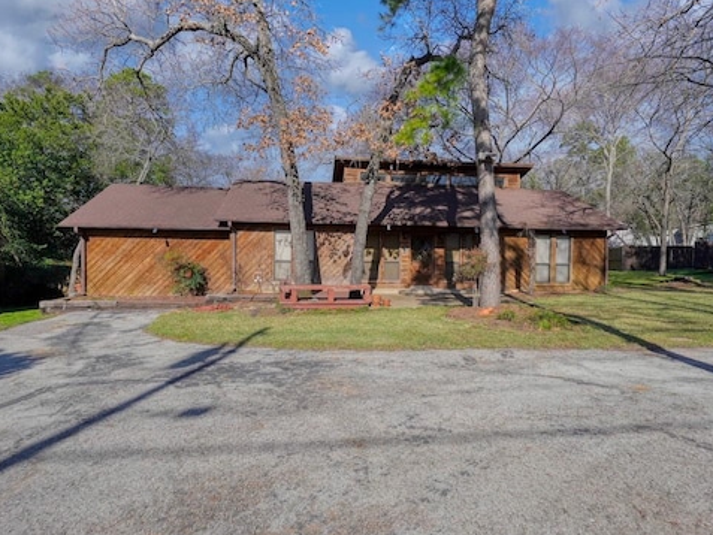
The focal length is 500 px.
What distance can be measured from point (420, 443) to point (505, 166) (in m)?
18.1

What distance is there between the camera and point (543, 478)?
135 inches

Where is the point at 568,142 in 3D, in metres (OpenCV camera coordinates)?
(14.67, -8.61, 34.31)

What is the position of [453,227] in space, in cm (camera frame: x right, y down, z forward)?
(333, -135, 1698)

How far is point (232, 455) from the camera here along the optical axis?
3.84 m

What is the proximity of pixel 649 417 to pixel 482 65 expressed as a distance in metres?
10.0

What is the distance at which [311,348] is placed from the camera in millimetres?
8063

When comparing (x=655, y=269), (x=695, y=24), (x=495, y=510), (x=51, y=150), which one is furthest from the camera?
(x=655, y=269)

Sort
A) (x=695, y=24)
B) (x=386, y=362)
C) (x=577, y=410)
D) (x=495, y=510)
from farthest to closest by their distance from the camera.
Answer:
1. (x=695, y=24)
2. (x=386, y=362)
3. (x=577, y=410)
4. (x=495, y=510)

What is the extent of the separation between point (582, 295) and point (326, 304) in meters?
9.24

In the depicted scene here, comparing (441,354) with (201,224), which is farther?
(201,224)

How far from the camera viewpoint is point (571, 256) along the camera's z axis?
59.4ft

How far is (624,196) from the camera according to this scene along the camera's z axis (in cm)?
4081

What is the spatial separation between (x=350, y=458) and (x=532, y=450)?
4.74ft

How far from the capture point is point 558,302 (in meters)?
14.4

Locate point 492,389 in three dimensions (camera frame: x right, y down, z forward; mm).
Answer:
(1550, 1390, 5644)

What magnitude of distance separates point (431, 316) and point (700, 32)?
852cm

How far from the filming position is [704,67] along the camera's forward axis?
12232 millimetres

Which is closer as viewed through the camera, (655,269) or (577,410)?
(577,410)

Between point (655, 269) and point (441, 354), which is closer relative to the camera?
point (441, 354)

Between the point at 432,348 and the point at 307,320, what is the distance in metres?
3.85

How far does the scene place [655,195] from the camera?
3891 centimetres

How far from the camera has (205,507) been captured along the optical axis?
3.05 m
